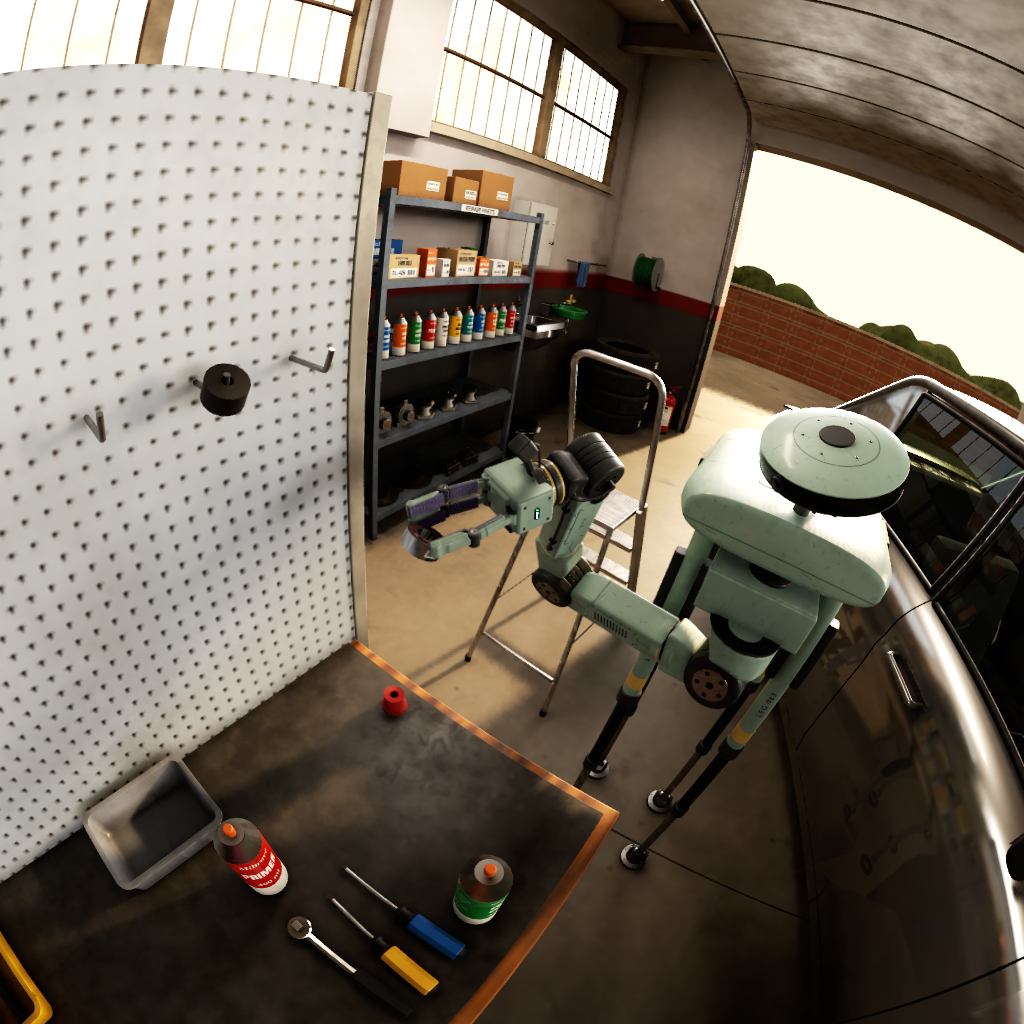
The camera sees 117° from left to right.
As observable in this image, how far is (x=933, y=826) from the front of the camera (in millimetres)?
694

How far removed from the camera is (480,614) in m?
2.312

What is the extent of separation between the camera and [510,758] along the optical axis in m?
0.804

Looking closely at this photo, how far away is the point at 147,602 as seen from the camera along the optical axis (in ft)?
1.752

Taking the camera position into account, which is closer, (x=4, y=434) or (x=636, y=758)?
(x=4, y=434)

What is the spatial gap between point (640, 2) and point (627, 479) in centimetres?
402.5

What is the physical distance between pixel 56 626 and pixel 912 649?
1771 millimetres

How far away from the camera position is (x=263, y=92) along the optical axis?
0.371m

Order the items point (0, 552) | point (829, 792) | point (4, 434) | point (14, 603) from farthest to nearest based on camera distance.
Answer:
point (829, 792) > point (14, 603) > point (0, 552) > point (4, 434)

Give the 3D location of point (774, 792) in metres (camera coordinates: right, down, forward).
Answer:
(1.055, 1.127, 1.614)

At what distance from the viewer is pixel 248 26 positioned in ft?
3.778

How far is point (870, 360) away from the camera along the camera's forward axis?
26.519 feet

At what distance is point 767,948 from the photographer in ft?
3.474

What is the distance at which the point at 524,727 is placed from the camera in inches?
71.29

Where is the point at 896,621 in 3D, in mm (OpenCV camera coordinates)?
(1122, 319, 1146)

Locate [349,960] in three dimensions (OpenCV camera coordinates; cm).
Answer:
(-21.9, 60.5, 46.2)

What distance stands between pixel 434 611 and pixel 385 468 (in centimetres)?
113.4

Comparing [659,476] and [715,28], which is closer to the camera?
[715,28]

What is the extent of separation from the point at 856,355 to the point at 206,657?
1116.5cm

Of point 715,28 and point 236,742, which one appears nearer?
point 236,742

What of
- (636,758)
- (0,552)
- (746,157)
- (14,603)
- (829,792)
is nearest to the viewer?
(0,552)

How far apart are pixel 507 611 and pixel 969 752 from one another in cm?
196.0

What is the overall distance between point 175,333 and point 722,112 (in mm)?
5034
